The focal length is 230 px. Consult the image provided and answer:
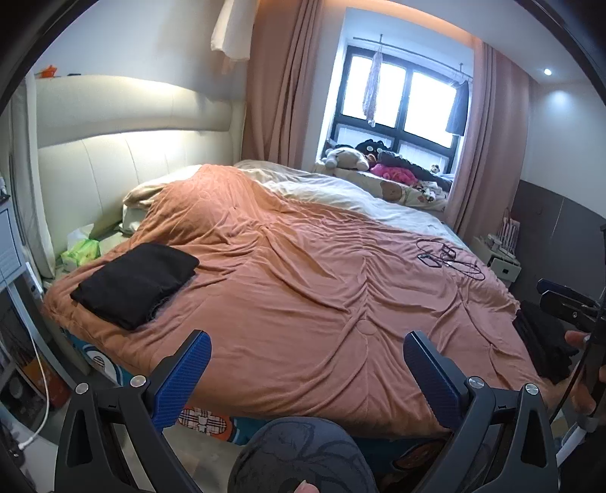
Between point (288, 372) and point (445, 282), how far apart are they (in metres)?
0.634

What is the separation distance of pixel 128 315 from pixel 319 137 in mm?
1797

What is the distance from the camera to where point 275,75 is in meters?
1.384

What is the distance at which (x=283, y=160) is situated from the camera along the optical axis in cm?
173.4

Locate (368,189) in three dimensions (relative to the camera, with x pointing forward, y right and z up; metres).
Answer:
(1.782, 0.519, 0.598)

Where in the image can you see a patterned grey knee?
(299, 455)

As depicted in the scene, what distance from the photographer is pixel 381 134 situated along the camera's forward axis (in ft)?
7.356

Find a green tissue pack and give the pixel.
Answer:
[81, 252]

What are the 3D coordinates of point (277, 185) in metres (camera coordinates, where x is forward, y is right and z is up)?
(1.268, -0.155, 0.439)

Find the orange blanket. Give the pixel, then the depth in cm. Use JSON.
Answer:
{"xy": [303, 288], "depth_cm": 55.8}

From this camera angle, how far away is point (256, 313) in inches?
18.28

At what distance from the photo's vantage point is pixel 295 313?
47.8 centimetres

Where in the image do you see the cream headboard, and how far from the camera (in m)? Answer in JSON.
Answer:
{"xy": [125, 152], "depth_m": 0.649}

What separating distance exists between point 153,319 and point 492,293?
3.499 feet

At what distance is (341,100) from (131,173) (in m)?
2.304

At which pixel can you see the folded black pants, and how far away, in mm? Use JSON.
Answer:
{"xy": [136, 283], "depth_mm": 420}

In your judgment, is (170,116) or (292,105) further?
(292,105)

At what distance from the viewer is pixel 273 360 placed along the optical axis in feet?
1.181

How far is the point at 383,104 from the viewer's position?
2.059 meters

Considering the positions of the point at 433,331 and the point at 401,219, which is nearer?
the point at 433,331

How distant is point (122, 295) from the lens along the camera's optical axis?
0.379m

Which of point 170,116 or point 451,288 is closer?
point 451,288
